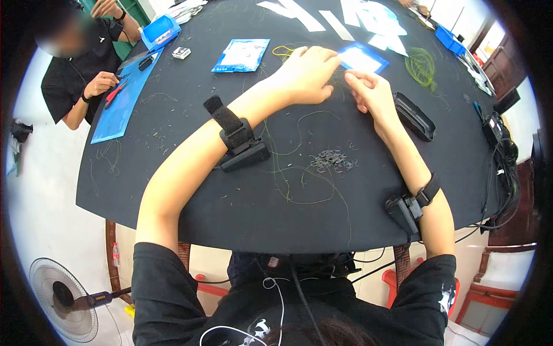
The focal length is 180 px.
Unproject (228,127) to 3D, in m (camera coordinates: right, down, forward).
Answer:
(-0.053, -0.051, 0.185)

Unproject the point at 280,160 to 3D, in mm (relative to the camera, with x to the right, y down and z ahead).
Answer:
(6, -20, 259)

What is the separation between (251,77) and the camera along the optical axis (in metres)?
0.30

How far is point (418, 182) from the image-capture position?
19.0 centimetres

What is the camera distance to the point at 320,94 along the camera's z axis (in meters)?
0.22

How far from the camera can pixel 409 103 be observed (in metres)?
0.26

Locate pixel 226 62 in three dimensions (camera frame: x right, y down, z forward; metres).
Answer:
(-0.109, -0.247, 0.322)

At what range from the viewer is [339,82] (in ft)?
0.95

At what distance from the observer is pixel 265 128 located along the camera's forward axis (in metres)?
0.27

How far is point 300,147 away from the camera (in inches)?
10.38

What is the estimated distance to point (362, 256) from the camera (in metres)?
0.89

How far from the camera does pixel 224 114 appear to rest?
0.19 meters

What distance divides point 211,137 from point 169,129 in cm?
18.3
